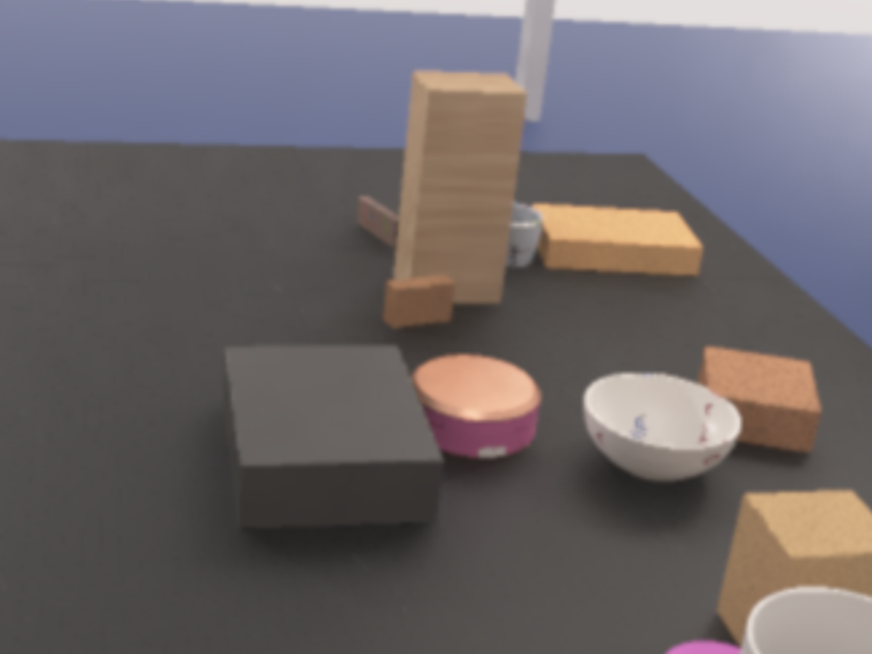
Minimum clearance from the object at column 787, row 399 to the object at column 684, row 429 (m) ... 0.009
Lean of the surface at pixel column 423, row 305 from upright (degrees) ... 0
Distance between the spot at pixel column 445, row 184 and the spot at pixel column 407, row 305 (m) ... 0.097
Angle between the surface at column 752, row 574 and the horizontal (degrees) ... 90
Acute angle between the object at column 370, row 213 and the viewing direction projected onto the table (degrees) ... 36
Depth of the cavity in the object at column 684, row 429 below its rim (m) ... 0.036
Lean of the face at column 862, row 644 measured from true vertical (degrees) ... 1
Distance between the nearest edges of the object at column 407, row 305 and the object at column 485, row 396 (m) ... 0.114
